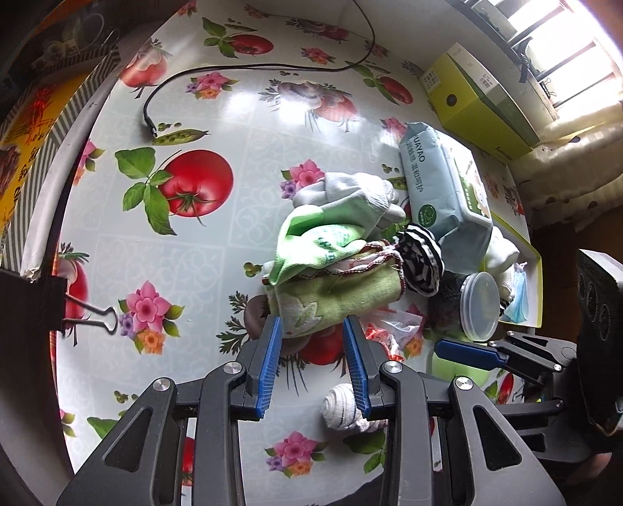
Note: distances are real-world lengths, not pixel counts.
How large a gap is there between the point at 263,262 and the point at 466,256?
0.213 m

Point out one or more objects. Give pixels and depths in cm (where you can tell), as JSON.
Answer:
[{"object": "black cable", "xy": [271, 65]}, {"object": "grey glove", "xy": [350, 192], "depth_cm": 17.3}, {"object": "green box", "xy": [479, 97], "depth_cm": 24.0}, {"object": "light green cloth", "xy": [315, 238], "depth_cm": 14.4}, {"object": "binder clip", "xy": [92, 315]}]

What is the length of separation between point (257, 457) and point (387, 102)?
46.5cm

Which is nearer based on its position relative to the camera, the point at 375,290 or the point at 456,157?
the point at 375,290

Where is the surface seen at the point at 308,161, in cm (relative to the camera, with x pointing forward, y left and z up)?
(22.2, 0.2, 9.9)

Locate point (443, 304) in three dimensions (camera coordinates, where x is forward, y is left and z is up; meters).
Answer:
(0.219, -0.139, -0.045)

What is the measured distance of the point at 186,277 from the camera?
17.0 centimetres

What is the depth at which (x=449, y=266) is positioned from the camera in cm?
22.1

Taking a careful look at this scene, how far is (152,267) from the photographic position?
0.162 meters

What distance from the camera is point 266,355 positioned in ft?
0.293

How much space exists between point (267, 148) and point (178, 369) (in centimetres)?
21.2

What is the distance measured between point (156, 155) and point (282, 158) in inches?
4.88

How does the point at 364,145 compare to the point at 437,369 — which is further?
the point at 364,145

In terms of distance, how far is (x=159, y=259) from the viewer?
0.165 metres

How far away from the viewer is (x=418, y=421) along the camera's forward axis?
5.2 centimetres

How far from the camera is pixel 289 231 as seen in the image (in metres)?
0.152

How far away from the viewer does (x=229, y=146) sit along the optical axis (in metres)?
0.199

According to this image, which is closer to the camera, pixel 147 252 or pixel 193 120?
pixel 147 252
